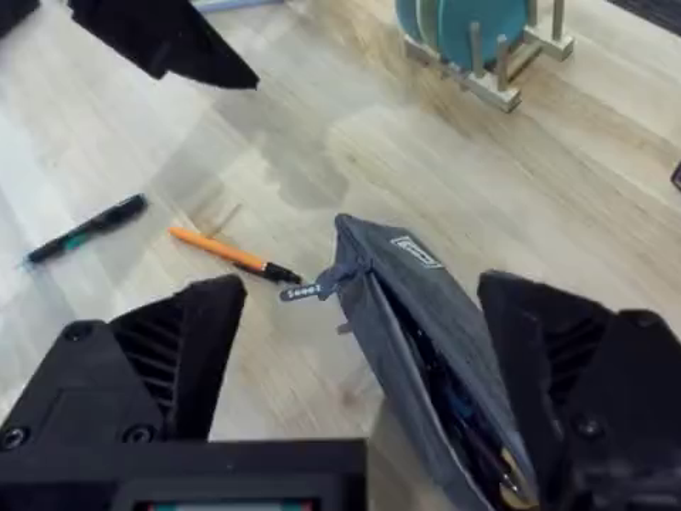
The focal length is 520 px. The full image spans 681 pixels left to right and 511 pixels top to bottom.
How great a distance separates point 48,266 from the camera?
525 mm

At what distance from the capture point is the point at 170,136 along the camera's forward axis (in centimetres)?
54.2

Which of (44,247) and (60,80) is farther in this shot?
(60,80)

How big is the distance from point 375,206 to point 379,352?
0.478ft

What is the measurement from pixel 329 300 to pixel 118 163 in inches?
11.37

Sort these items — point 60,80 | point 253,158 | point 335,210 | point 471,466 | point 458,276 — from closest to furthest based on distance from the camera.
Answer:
1. point 471,466
2. point 458,276
3. point 335,210
4. point 253,158
5. point 60,80

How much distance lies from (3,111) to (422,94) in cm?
51.1

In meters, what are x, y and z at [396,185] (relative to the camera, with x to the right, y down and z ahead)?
(0.048, -0.061, 0.445)

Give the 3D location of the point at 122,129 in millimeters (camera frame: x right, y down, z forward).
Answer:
(-235, -136, 567)

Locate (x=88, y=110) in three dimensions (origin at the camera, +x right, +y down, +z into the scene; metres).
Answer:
(-0.285, -0.165, 0.596)

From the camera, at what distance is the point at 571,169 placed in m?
0.404

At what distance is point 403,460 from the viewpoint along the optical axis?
0.363 m

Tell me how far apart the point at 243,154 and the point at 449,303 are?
27.7 cm

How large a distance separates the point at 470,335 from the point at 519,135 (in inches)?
7.91

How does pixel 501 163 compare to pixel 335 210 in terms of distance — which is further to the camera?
pixel 335 210

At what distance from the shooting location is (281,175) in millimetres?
484

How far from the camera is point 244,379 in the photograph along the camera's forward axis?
0.420 meters

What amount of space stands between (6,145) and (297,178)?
0.377 metres

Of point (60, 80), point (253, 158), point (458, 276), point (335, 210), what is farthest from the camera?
point (60, 80)

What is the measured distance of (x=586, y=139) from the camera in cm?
41.0

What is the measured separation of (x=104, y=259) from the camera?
0.508 meters

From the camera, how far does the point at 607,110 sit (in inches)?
16.29

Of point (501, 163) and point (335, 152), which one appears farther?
point (335, 152)
